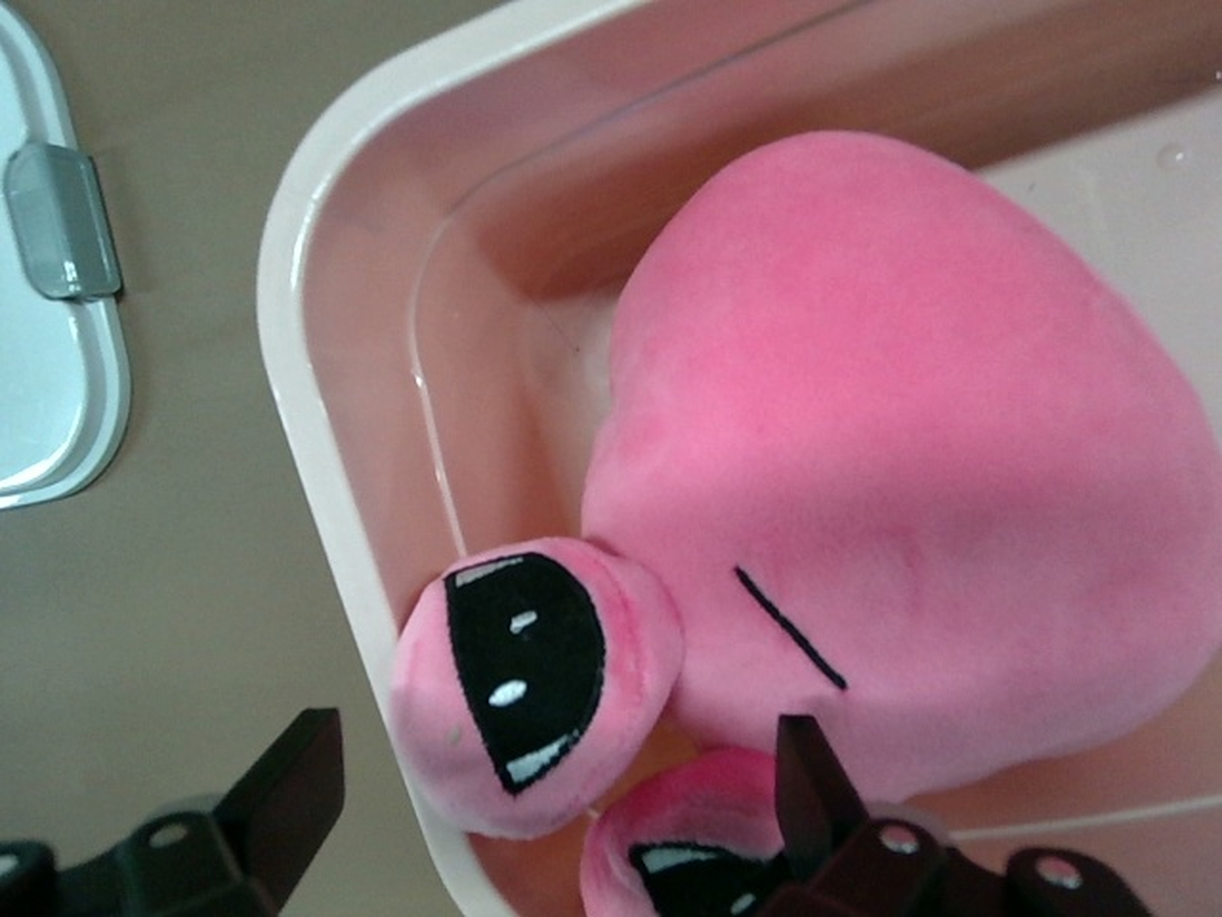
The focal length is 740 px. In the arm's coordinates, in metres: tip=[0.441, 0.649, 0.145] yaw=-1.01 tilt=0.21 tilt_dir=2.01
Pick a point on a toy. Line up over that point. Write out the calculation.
Toy: at (902, 501)
Going straight down, the gripper lands at: (566, 730)
Error right in the picture ≈ 0.071 m
Error up in the picture ≈ 0.051 m
Picture right, in the arm's axes = (cos(yaw), sin(yaw)) = (cos(-1.01), sin(-1.01)) = (0.532, -0.847)
Picture up, in the arm's axes = (-sin(yaw), cos(yaw)) = (0.847, 0.532)
Move = error right × picture right + error up × picture up = 0.071 × (0.532, -0.847) + 0.051 × (0.847, 0.532) = (0.081, -0.033) m
Target = tip + move = (0.441, 0.649) + (0.081, -0.033) = (0.522, 0.616) m
Distance to move = √(0.081² + (-0.033)²) = 0.087 m
Lined up before moving (within 0.02 m)? 0.087 ≥ 0.02, so no
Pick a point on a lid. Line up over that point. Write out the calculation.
Lid: at (65, 383)
Going straight down, the gripper lands at: (566, 730)
Error right in the picture ≈ -0.270 m
Error up in the picture ≈ 0.082 m
Picture right, in the arm's axes = (cos(yaw), sin(yaw)) = (cos(-1.01), sin(-1.01)) = (0.532, -0.847)
Picture up, in the arm's axes = (-sin(yaw), cos(yaw)) = (0.847, 0.532)
Move = error right × picture right + error up × picture up = -0.270 × (0.532, -0.847) + 0.082 × (0.847, 0.532) = (-0.074, 0.272) m
Target = tip + move = (0.441, 0.649) + (-0.074, 0.272) = (0.367, 0.921) m
Distance to move = √((-0.074)² + 0.272²) = 0.282 m
Lined up before moving (within 0.02 m)? 0.282 ≥ 0.02, so no
